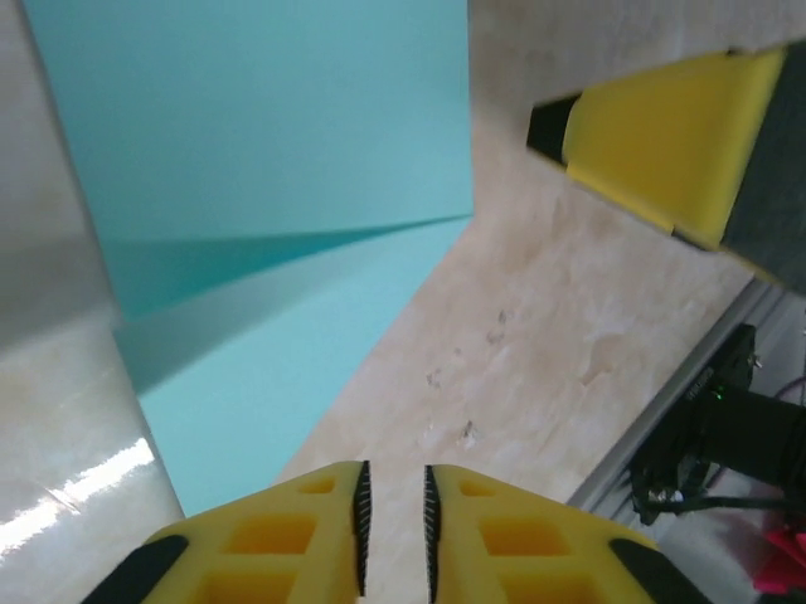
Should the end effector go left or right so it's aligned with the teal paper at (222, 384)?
The answer is left.
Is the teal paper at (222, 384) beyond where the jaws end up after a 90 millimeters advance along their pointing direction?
Nope.
